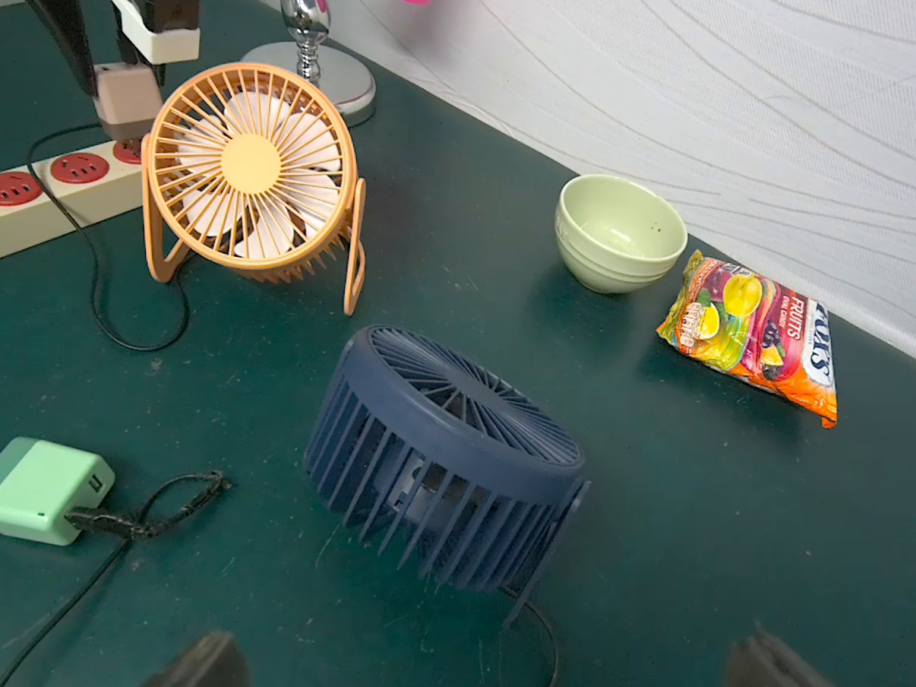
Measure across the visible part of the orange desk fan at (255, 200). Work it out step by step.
True size ≈ 13.5 cm
Edge pixels: (243, 274), (278, 69)
Size in the image = √((278 − 243)² + (274 − 69)²) = 208 px
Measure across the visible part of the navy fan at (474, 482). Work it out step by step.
True size ≈ 13.0 cm
Edge pixels: (323, 401), (565, 532)
Size in the image = √((565 − 323)² + (532 − 401)²) = 275 px
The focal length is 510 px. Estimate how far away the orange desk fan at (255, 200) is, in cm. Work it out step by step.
Depth = focal length × true size / size in the image = 510 × 13.5 / 208 = 33.1 cm
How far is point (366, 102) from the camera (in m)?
0.580
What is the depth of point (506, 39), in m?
0.584
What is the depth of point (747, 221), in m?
0.557
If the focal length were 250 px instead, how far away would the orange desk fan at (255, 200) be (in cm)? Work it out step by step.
Depth = focal length × true size / size in the image = 250 × 13.5 / 208 = 16.2 cm
